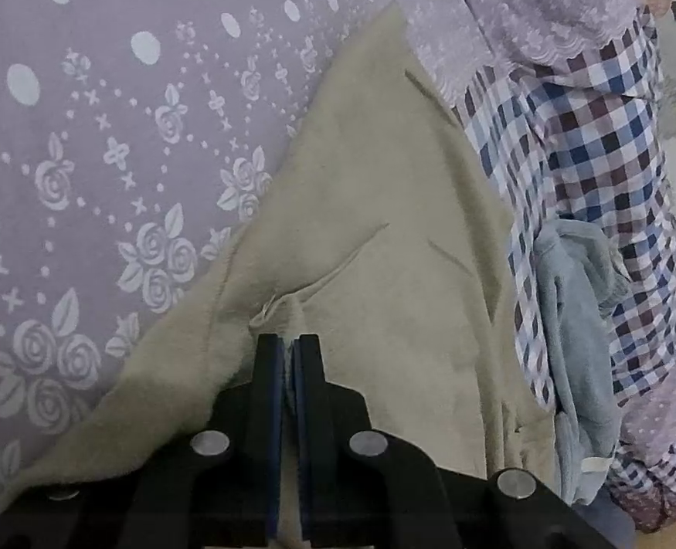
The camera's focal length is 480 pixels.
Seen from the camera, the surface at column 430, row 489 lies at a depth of 0.071 m.
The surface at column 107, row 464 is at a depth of 0.072 m.
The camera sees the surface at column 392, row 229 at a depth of 0.205 m.
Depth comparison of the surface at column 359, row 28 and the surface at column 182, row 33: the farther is the surface at column 359, row 28.
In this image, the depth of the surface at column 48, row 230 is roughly 0.076 m.
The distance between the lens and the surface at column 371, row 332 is 0.174 m.
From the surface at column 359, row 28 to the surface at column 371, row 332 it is 0.144 m.
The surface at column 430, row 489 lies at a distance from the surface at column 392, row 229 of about 0.145 m.
